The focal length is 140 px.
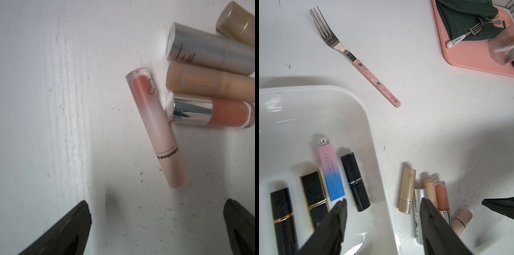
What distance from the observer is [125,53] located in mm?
116

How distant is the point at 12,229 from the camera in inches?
5.15

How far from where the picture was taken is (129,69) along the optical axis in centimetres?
11.7

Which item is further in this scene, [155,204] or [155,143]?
[155,204]

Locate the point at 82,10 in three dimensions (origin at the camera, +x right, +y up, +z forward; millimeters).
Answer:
(-32, 81, 114)

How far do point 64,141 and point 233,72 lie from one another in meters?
0.15

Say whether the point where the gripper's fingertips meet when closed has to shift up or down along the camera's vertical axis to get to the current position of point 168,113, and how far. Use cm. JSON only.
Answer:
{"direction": "up", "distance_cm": 6.0}

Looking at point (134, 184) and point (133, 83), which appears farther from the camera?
point (134, 184)

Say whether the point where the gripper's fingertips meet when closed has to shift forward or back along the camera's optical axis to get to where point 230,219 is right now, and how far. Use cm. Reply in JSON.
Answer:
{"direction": "back", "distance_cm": 1.7}

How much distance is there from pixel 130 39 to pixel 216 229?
0.609ft

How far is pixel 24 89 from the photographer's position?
0.394 feet

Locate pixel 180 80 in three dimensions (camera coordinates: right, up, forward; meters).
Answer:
(0.040, 0.033, 0.101)

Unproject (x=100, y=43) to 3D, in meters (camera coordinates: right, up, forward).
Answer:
(-0.019, 0.060, 0.116)

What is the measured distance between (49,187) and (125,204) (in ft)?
0.20

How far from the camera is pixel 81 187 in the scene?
12.8 centimetres

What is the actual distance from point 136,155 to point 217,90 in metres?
0.08

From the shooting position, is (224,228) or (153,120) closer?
(153,120)

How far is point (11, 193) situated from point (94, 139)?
6.9 centimetres

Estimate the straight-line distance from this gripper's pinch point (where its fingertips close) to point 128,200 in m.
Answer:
0.04

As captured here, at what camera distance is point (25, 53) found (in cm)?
11.8

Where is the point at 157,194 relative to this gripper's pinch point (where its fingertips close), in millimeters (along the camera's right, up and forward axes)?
(7, -7, 34)

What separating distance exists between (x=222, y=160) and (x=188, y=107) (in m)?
0.07

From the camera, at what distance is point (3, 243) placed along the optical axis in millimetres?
132

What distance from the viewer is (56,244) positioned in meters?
0.07

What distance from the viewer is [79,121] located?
0.12 m
